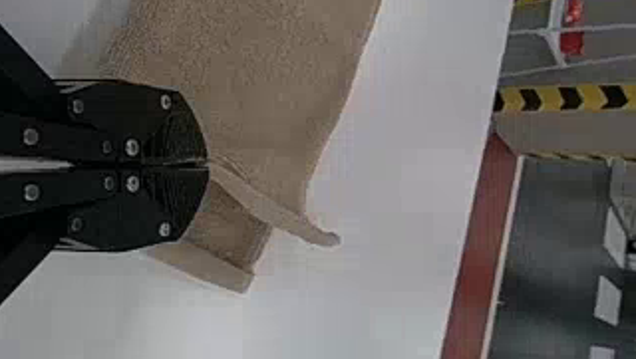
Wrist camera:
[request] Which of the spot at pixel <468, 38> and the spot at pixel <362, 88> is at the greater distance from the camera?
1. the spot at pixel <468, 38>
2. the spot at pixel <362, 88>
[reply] 1
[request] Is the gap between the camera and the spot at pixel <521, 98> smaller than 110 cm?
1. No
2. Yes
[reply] 1
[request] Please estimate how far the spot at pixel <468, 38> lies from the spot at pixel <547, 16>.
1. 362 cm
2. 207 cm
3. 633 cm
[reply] 2
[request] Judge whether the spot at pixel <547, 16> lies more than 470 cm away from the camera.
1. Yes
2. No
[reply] 2
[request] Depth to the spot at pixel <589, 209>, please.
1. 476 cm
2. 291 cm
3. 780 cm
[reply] 1
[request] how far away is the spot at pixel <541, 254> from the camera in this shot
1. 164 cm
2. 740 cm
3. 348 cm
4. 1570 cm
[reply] 3
